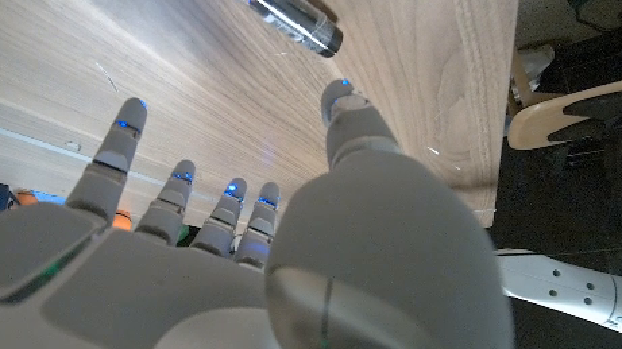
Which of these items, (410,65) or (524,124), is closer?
(410,65)

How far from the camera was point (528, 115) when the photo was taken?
0.95m

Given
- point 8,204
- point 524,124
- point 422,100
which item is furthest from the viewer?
point 524,124

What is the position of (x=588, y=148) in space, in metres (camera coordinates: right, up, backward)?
(1.070, 0.091, -1.404)

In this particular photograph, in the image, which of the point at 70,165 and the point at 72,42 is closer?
the point at 72,42

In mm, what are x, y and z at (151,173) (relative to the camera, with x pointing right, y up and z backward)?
(-247, 2, -426)

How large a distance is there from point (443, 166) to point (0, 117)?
1.690ft

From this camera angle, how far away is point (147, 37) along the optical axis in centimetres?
18.9

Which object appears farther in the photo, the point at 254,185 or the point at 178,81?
the point at 254,185

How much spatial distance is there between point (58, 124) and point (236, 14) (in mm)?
249

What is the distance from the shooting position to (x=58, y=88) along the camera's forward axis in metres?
0.23

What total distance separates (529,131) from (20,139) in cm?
120.1

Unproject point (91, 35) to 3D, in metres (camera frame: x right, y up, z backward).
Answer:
(-0.151, 0.089, -0.183)

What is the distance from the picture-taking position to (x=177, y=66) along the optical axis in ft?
0.71

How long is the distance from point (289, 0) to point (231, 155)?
237 millimetres

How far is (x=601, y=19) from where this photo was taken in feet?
3.85

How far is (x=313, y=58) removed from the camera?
0.22 metres

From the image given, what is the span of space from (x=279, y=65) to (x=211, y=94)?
70 millimetres

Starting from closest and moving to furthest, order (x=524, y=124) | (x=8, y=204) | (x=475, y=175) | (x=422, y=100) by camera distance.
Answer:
(x=422, y=100), (x=475, y=175), (x=8, y=204), (x=524, y=124)

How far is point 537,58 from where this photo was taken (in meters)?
1.20

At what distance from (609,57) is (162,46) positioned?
58.71 inches

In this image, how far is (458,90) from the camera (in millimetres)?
265

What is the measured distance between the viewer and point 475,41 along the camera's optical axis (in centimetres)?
21.6
